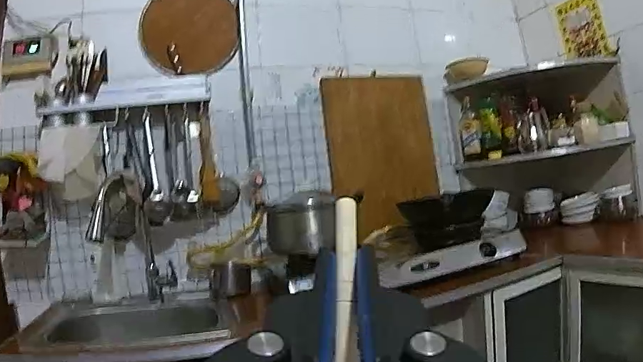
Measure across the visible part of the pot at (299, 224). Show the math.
Real span: about 16.5 cm
Edge pixels: (300, 192), (300, 254)
Span in the image = 254 - 192 = 62 px
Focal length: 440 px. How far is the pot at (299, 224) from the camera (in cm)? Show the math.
Distance = focal length * real span / span in the image = 440 * 16.5 / 62 = 117.1 cm
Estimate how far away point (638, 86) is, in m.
1.409
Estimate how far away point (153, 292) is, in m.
1.210
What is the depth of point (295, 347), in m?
0.082
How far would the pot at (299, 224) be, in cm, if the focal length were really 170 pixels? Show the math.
Distance = focal length * real span / span in the image = 170 * 16.5 / 62 = 45.2 cm
